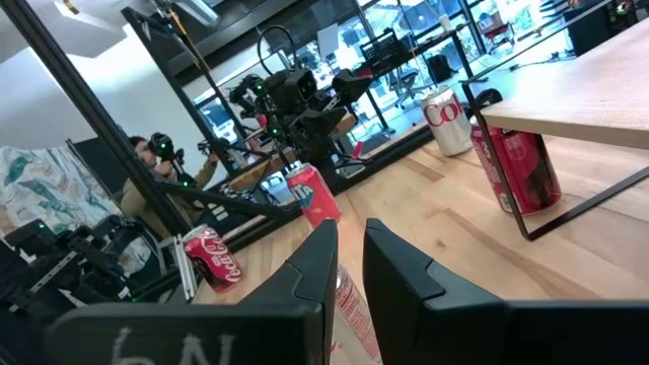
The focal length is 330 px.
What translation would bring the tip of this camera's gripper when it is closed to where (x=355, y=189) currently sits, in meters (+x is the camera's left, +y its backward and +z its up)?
(-0.055, -0.553, 0.004)

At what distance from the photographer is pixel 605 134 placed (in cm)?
18.1

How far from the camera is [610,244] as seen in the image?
270mm

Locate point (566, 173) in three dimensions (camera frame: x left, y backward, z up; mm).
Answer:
(-279, -373, 9)

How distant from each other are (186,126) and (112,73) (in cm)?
66.0

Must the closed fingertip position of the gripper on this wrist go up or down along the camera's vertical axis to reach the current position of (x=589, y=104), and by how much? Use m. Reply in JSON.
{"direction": "up", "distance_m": 0.068}

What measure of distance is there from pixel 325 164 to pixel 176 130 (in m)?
1.995

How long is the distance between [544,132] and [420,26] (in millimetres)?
3022

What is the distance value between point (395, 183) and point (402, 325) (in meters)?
0.527

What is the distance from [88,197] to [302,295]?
4.515 feet

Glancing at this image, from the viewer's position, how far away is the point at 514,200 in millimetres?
333

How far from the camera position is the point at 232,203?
75.8 centimetres

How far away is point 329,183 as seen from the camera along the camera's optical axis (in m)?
0.724

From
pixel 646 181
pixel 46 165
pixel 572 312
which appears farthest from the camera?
pixel 46 165

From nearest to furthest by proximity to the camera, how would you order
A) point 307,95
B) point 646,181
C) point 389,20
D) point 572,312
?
point 572,312
point 646,181
point 307,95
point 389,20

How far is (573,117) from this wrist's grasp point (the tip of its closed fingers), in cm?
18.5

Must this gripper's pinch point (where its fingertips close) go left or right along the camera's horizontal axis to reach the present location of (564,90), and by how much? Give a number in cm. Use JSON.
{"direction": "right", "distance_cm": 17.2}

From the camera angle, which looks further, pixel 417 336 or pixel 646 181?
pixel 646 181

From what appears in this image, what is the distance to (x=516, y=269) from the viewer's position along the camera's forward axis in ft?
0.978

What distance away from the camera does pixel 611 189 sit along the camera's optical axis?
0.320 metres

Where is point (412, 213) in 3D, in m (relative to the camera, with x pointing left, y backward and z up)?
(-0.128, -0.472, -0.045)

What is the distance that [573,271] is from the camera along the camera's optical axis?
268mm

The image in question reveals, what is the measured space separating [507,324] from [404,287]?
35mm

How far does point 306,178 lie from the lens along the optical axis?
0.566m

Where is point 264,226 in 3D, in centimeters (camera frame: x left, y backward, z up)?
(12.8, -72.5, -9.8)

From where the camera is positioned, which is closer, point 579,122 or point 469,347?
point 469,347

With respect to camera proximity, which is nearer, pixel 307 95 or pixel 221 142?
pixel 307 95
